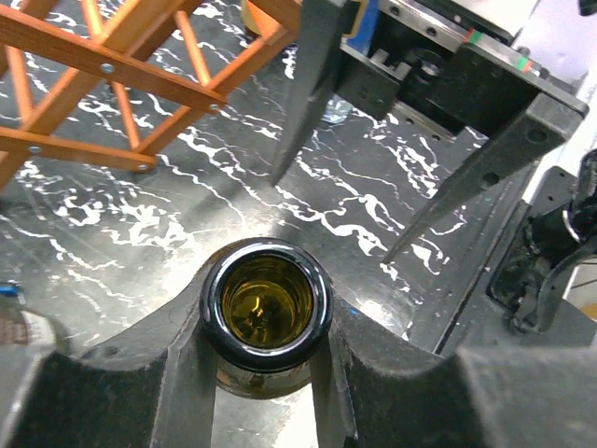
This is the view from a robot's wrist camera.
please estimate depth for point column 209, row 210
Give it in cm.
~41.1 centimeters.

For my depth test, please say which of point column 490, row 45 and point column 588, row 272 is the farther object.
Point column 588, row 272.

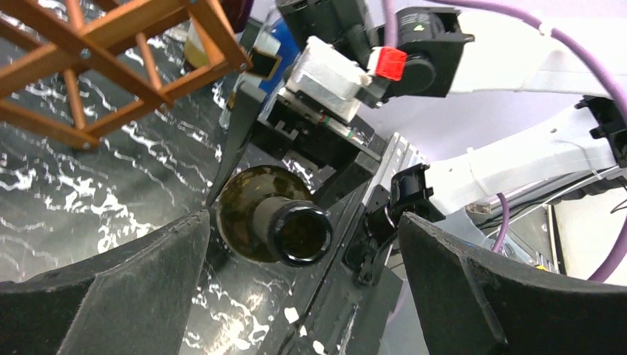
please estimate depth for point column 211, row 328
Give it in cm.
~35.9 centimeters.

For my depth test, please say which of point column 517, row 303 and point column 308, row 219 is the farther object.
Point column 308, row 219.

